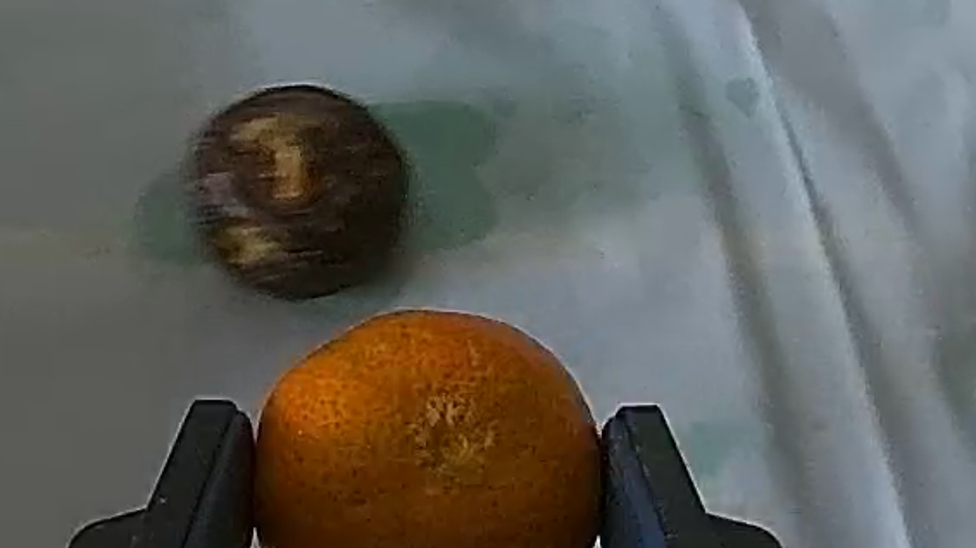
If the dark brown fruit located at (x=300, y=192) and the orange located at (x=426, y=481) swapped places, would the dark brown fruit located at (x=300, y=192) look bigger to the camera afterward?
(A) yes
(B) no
A
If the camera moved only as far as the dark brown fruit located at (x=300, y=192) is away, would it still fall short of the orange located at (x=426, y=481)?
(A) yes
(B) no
B
